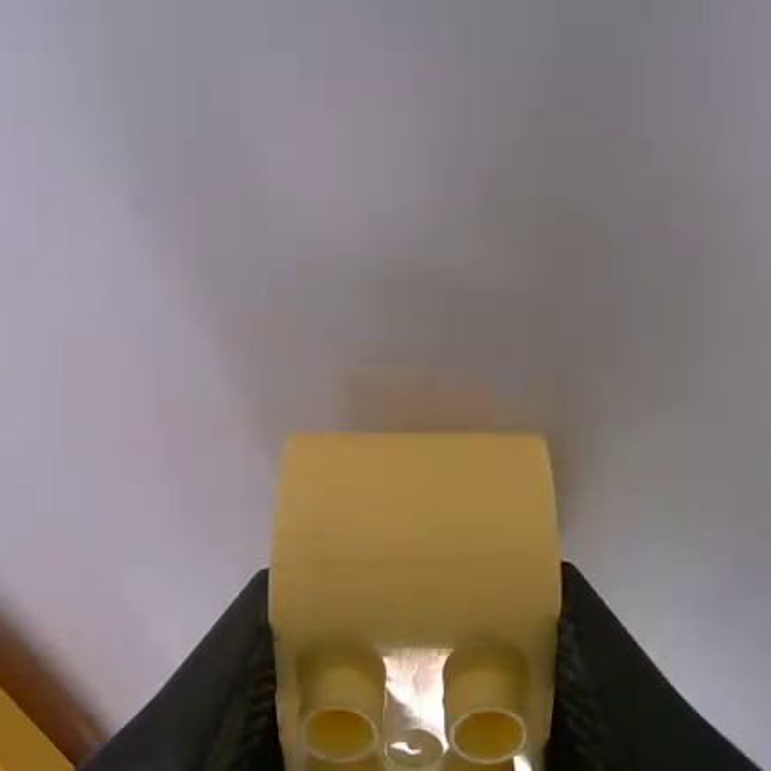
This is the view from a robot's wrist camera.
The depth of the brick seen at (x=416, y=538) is 3.0 in.
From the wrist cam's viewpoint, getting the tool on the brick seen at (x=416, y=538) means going up.
